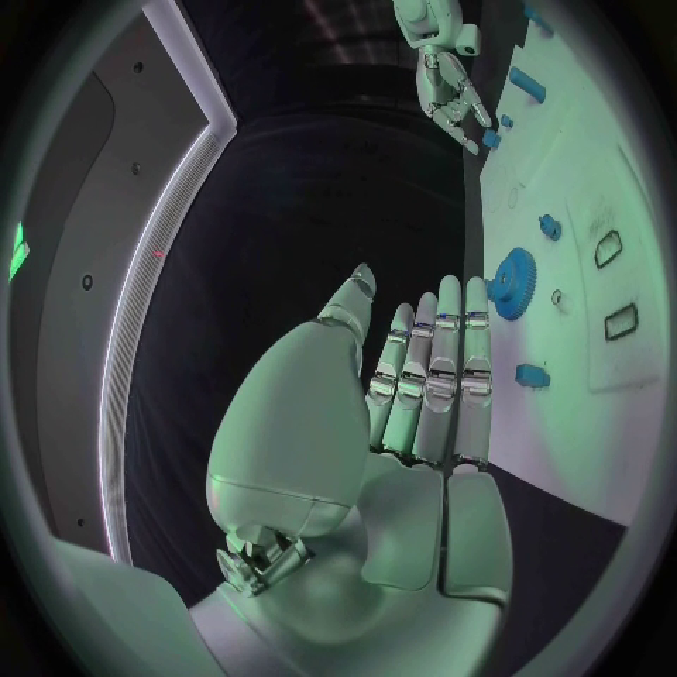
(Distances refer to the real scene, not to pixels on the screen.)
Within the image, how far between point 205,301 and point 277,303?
0.399 m

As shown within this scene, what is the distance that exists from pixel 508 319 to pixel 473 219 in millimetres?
216

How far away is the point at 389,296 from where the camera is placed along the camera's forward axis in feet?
1.938

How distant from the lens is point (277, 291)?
664mm

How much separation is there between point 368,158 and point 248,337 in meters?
0.796

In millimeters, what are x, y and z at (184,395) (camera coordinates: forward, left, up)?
(664, 706, -203)

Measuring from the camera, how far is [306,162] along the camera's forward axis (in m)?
0.766

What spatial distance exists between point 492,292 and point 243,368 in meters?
0.712

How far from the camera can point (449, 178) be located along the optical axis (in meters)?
0.630

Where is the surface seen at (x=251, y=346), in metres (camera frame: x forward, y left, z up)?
(0.645, 0.327, -0.021)

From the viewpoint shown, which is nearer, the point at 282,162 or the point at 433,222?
the point at 433,222

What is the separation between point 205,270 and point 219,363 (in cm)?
40.7

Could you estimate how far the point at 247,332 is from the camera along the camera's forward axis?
2.159 ft

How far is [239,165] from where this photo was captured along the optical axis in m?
0.891

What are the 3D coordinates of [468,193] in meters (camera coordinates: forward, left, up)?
(0.299, -0.262, 0.241)

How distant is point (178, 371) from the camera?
69.3 cm

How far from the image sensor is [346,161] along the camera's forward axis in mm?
725

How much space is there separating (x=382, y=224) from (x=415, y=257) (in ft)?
0.506

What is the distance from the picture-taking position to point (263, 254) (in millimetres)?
706

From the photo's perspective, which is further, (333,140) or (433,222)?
(333,140)

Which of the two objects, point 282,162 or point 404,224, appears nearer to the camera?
point 404,224
